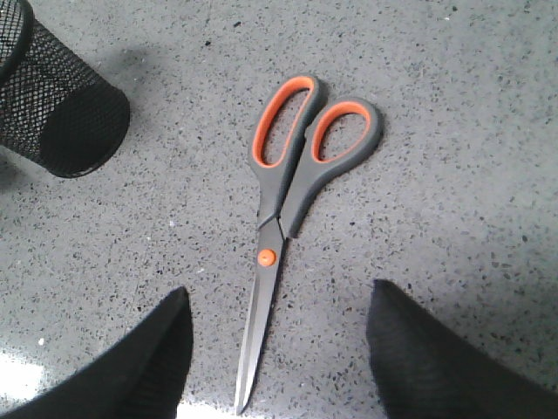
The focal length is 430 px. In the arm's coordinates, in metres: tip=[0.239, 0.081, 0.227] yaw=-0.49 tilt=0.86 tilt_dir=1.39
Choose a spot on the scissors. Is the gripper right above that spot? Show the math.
Scissors: at (291, 181)
Going straight down, the gripper lands at: (362, 355)
Error right in the picture ≈ -0.029 m
Error up in the picture ≈ 0.099 m
Picture right, in the arm's axes = (cos(yaw), sin(yaw)) = (cos(-0.49), sin(-0.49)) = (0.882, -0.471)
Picture up, in the arm's axes = (-sin(yaw), cos(yaw)) = (0.471, 0.882)
Move = error right · picture right + error up · picture up = -0.029 · (0.882, -0.471) + 0.099 · (0.471, 0.882) = (0.021, 0.101) m
New position = tip + move = (0.239, 0.081) + (0.021, 0.101) = (0.260, 0.182) m
Distance to move = √(0.021² + 0.101²) = 0.103 m
Lined up (within 0.02 m)? 0.103 ≥ 0.02, so no
